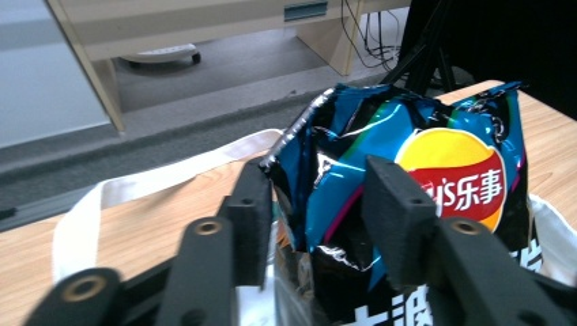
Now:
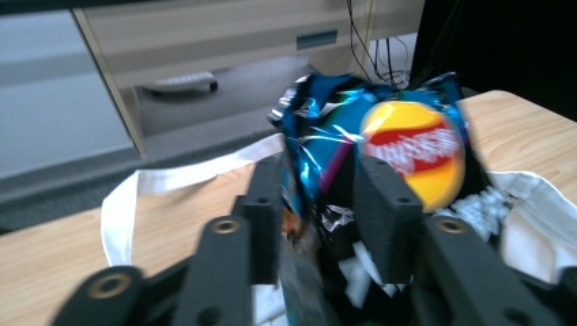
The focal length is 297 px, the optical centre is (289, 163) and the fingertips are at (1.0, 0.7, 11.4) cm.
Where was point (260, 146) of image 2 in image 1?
[243, 143]
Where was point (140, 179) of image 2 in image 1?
[105, 191]
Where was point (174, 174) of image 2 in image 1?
[147, 178]
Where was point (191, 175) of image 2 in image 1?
[166, 178]
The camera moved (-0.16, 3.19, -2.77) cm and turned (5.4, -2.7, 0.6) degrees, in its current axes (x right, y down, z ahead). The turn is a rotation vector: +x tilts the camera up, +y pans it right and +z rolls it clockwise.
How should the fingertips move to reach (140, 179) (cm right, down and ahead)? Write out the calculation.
Same point in image 1: (105, 191)
Lens distortion: small
Without the rotation = (105, 191) rotated by (-5.4, 2.7, -0.6) degrees = (122, 220)
Parallax in y = 220 - 179 = 41 px
Pixels from centre = 220 - 163 = 57 px
Depth = (focal length * move down - pixels from centre * move ahead) / parallax = (297 * 3.19 - 57 * (-2.77)) / 41 = (947.43 - (-157.89)) / 41 = 1105.32 / 41 = 27.0 cm
Right of the camera = (x - centre x) * depth / focal length = (140 - 289) * 27.0 / 297 = -13.5 cm
Down from the camera = (y - centre y) * depth / focal length = (179 - 163) * 27.0 / 297 = 1.5 cm
Offset = (right, down, depth) - fingertips = (-13.5, 1.5, 27.0) - (1.0, 0.7, 11.4) = (-14.5, 0.8, 15.6) cm
Between the fingers? no
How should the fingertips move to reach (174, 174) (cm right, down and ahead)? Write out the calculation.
Same point in image 1: (147, 178)
Lens distortion: small
Without the rotation = (147, 178) rotated by (-5.4, 2.7, -0.6) degrees = (163, 207)
Parallax in y = 207 - 174 = 33 px
Pixels from centre = 207 - 163 = 44 px
Depth = (focal length * move down - pixels from centre * move ahead) / parallax = (297 * 3.19 - 44 * (-2.77)) / 33 = (947.43 - (-121.88)) / 33 = 1069.31 / 33 = 32.4 cm
Right of the camera = (x - centre x) * depth / focal length = (174 - 289) * 32.4 / 297 = -12.5 cm
Down from the camera = (y - centre y) * depth / focal length = (174 - 163) * 32.4 / 297 = 1.2 cm
Offset = (right, down, depth) - fingertips = (-12.5, 1.2, 32.4) - (1.0, 0.7, 11.4) = (-13.5, 0.5, 21.0) cm
Between the fingers? no
